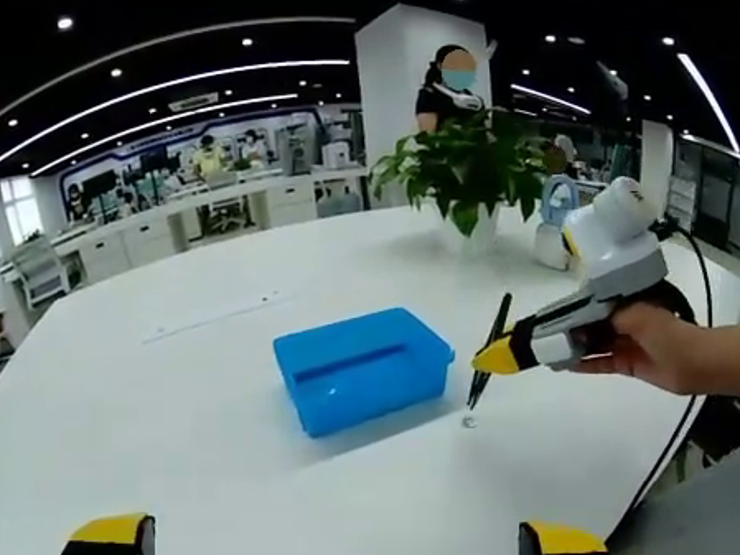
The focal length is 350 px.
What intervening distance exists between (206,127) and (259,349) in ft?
17.111

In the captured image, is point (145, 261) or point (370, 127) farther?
point (370, 127)

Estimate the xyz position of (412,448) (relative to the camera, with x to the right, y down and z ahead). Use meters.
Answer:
(0.042, 0.153, 0.287)

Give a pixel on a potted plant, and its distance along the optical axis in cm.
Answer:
(470, 167), 62.1 cm

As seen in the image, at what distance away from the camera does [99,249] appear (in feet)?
6.291

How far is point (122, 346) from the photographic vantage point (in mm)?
483

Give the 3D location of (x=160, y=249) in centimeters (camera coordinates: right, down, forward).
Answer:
(-145.7, -26.4, 214.9)

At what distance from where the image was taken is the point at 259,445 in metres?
0.294

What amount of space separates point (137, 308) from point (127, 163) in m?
5.237

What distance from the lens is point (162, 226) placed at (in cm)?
211.6

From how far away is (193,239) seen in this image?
3.747m

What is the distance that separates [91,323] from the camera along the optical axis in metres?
0.589

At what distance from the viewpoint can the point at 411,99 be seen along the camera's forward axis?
8.412 ft

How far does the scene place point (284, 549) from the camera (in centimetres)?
19.3

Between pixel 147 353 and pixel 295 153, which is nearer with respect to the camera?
pixel 147 353

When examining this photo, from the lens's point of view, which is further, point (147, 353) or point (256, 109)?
point (256, 109)

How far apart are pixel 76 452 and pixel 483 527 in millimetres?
447

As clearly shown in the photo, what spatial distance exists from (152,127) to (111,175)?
4.144 feet
